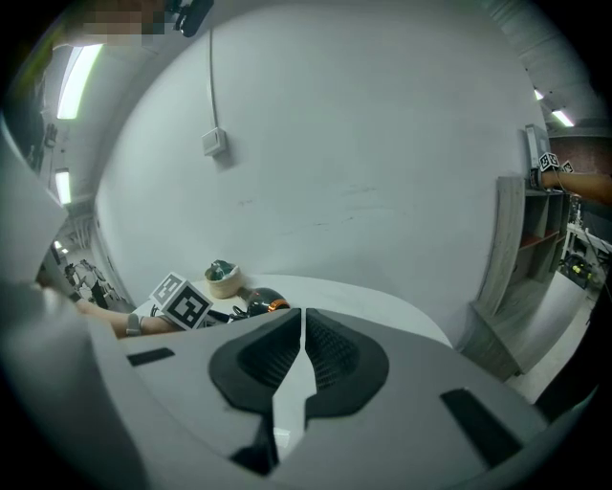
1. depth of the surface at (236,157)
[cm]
Roughly 47.1 centimeters.
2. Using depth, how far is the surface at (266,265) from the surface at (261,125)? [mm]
Roughly 540 millimeters.
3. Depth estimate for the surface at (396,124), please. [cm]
Roughly 34.4 centimeters.
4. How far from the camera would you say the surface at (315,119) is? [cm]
Roughly 38.6 centimeters.
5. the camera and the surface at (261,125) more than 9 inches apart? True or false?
True.
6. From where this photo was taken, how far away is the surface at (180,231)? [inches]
Roughly 25.4 inches.
